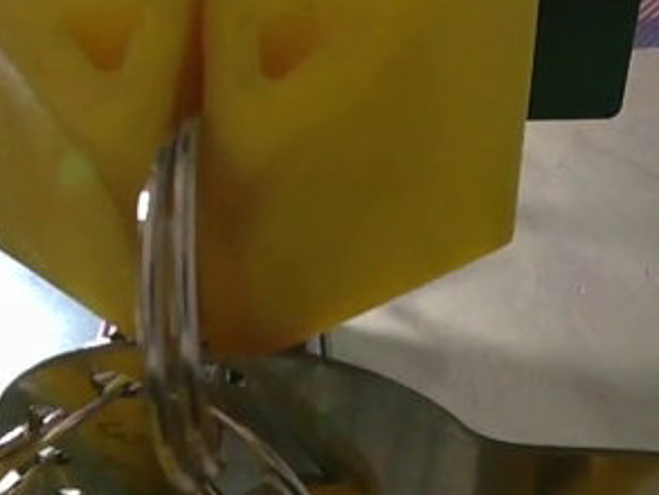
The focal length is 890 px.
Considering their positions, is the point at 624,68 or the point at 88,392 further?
the point at 624,68

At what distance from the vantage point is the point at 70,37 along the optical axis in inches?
2.27

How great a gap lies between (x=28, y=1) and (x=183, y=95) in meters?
0.01

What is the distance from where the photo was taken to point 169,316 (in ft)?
0.17

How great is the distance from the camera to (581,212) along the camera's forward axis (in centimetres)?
62.8

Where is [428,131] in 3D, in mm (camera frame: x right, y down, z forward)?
(7, -8, 62)

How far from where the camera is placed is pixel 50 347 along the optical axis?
1.953 ft

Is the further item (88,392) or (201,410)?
(88,392)

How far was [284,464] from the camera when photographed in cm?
7.7

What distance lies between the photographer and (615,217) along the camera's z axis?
2.046 feet

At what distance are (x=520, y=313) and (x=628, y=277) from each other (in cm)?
7.8

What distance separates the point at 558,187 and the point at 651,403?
0.18 m

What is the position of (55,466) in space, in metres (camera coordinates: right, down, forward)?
(-0.027, 0.021, 0.085)

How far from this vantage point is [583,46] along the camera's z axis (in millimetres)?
126

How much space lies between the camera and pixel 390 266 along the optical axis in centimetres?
6.6

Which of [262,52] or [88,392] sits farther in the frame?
[88,392]
